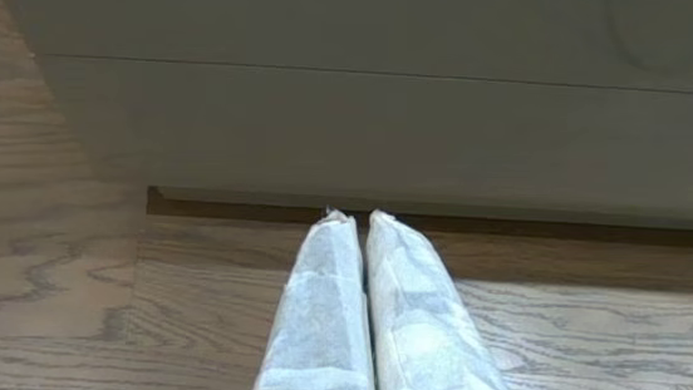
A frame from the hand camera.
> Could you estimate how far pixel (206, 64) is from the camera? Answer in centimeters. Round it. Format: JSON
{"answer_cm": 65}
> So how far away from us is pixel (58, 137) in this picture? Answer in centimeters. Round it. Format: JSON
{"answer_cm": 100}
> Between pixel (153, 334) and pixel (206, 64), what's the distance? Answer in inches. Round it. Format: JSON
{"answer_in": 15}
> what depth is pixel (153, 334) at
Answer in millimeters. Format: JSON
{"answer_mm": 914}
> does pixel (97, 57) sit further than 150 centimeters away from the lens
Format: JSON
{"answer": false}
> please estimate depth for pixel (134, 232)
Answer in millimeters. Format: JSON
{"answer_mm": 961}
